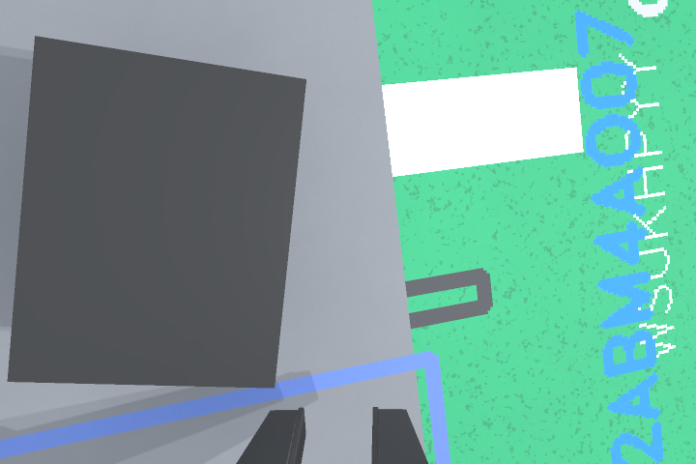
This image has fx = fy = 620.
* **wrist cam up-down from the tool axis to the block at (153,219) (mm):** up: 48
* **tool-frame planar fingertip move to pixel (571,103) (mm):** right: 56 and up: 54
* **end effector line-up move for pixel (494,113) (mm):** right: 36 and up: 53
